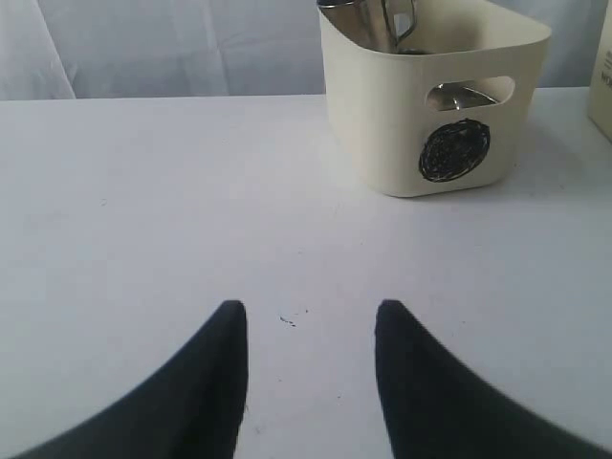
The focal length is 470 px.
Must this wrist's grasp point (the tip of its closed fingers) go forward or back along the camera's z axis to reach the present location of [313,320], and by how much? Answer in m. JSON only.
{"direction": "forward", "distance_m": 0.213}

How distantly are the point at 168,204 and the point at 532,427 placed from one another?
1.434ft

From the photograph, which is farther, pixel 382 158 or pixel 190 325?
pixel 382 158

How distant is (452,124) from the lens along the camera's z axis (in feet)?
1.34

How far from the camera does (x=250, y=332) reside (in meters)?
0.33

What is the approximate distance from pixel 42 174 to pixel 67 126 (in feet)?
0.48

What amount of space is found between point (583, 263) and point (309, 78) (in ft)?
1.69

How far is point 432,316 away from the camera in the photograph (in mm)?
331

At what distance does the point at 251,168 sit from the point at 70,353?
26.9cm

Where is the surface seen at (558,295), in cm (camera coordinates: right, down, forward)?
(18.3, 6.3, 34.2)

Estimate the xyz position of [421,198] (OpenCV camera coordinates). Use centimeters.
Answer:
(11.4, -1.0, 46.0)

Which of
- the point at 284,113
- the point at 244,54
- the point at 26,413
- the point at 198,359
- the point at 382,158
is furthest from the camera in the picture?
the point at 244,54

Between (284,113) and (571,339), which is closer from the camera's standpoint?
(571,339)

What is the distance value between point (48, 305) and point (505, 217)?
0.39 meters

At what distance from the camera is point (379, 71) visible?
1.247 feet

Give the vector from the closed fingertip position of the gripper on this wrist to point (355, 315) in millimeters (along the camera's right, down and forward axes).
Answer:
(34, 44, 215)

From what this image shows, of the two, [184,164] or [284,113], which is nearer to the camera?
[184,164]

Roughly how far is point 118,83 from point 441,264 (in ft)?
2.12

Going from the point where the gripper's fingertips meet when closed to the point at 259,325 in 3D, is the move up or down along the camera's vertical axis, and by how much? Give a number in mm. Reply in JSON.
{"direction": "down", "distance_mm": 51}

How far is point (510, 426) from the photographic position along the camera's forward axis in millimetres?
66

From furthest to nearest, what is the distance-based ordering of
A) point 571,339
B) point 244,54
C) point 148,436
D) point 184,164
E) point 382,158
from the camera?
1. point 244,54
2. point 184,164
3. point 382,158
4. point 571,339
5. point 148,436

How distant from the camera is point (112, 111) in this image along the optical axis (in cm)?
69.7

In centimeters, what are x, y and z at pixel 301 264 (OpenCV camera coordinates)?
(-0.2, 4.6, 38.4)

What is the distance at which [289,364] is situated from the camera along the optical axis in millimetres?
302

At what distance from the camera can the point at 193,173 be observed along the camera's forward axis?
52.1 centimetres

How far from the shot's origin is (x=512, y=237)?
0.40 meters

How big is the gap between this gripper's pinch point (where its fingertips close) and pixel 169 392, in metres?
0.05
